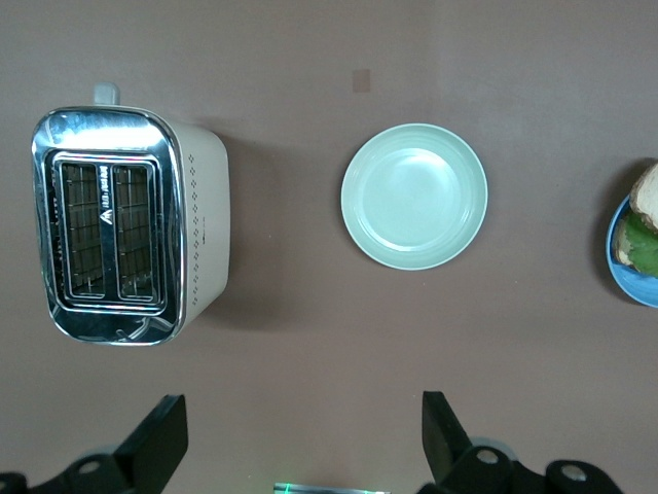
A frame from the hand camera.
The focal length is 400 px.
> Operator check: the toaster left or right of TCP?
left
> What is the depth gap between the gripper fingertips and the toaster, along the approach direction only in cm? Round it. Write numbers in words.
twenty-six centimetres
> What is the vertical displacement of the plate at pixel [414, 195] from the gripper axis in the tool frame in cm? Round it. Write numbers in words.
up eleven centimetres
